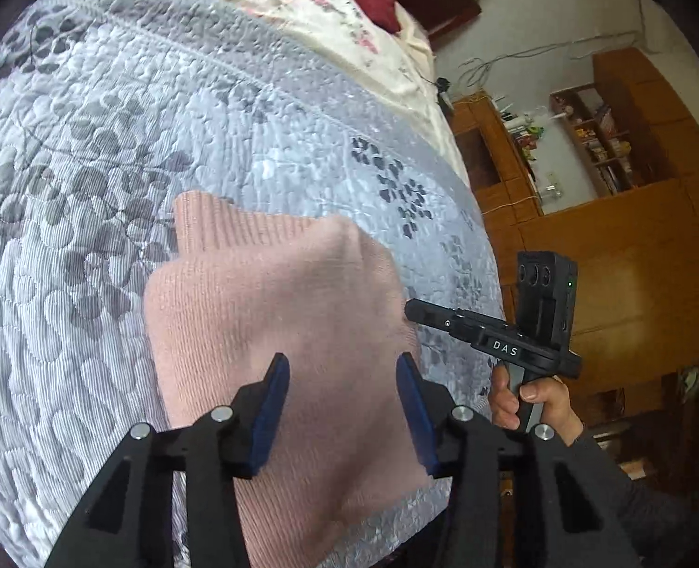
1. Estimate the distance that separates the point at (x=181, y=492) and the pink knit sweater at pixel (x=277, y=320). Give it in mm.
107 mm
2. Estimate the distance that separates the point at (x=222, y=114) and the point at (x=255, y=237). Give it in mm.
168 mm
3. Estimate the distance that separates the point at (x=385, y=386) and the point at (x=545, y=128). Give it in mm.
2929 mm
4. Estimate the distance that separates the point at (x=237, y=423) and the point at (x=444, y=290). Give it in mm.
404 mm
